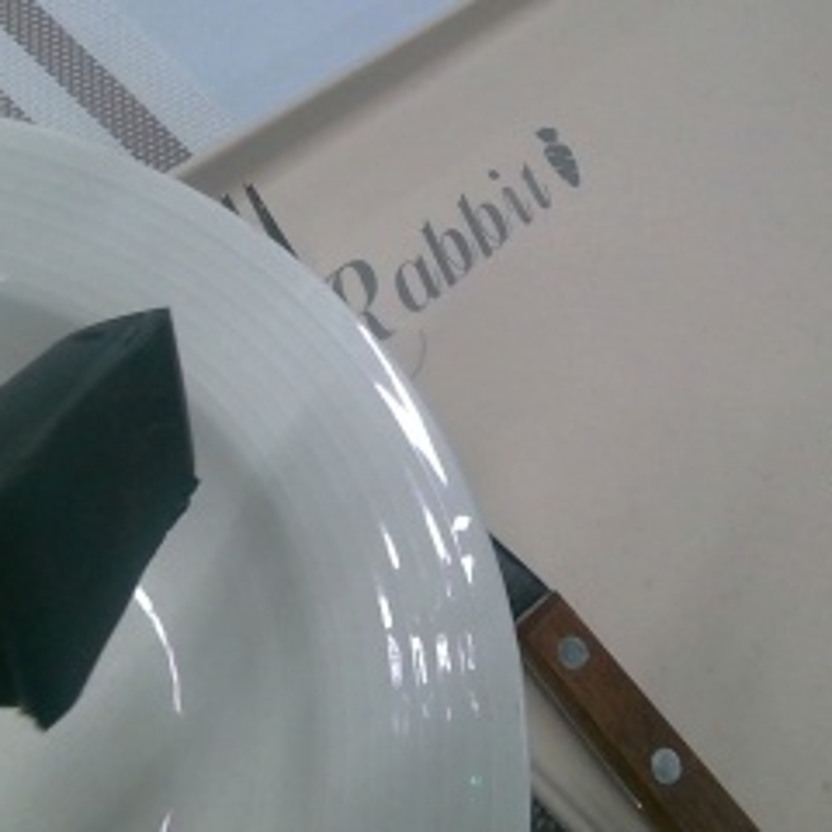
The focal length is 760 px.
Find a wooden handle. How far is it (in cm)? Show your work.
Location: (643, 750)
Endpoints: (601, 754), (654, 710)
Span in pixels = sqrt((654 - 601)^2 + (754 - 710)^2) = 69 px
Physical span: about 1.3 cm
Depth = focal length * physical span / span in pixels = 760 * 1.3 / 69 = 14.3 cm
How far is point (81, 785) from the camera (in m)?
0.123
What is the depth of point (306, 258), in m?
0.177
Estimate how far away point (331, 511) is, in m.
0.128
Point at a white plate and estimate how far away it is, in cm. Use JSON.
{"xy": [299, 702], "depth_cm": 12.2}
